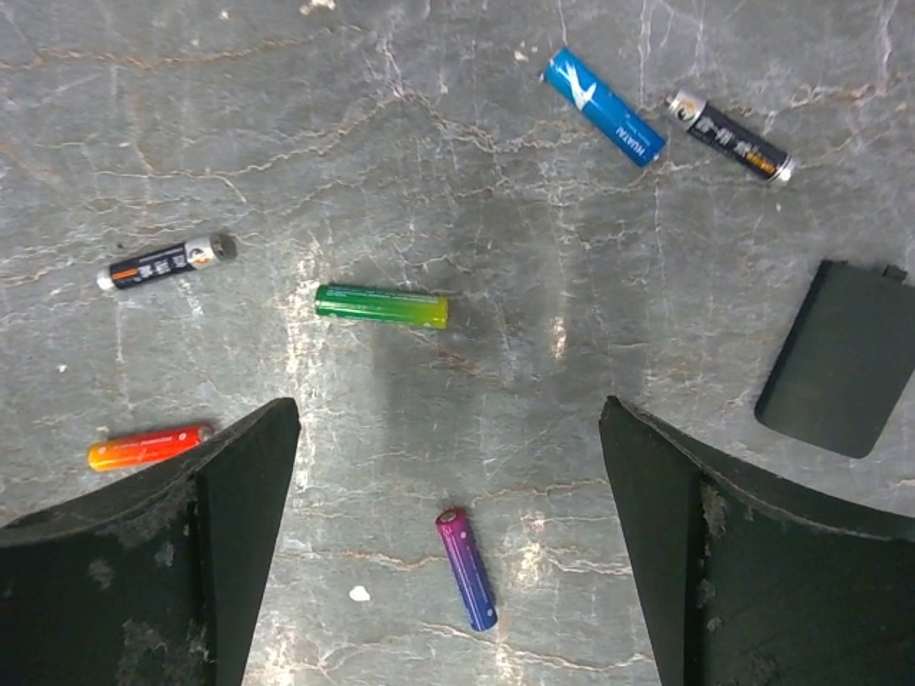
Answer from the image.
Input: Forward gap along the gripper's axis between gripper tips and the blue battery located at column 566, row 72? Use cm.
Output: 8.2 cm along the approach axis.
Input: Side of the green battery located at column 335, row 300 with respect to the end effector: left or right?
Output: From what I can see, left.
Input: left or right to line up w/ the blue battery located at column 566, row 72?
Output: Hmm, right.
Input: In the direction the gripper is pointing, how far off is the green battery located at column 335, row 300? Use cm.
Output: It's 4.4 cm.
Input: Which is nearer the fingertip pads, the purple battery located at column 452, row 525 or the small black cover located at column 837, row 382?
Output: The purple battery — that one's closer.
